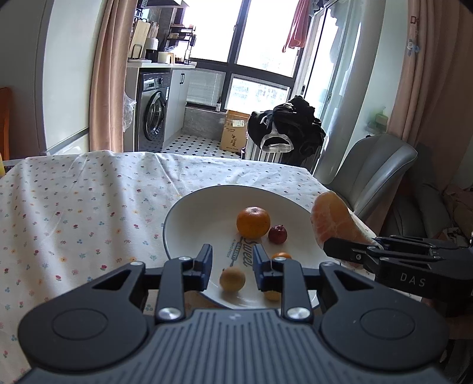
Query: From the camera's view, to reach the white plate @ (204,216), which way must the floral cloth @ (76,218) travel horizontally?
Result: right
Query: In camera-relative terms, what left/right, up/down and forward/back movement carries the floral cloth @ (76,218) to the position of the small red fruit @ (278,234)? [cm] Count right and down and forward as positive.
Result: 27.1, 2.0, 3.9
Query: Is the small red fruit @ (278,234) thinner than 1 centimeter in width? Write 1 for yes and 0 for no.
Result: 0
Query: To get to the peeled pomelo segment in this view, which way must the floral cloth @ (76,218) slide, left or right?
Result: right
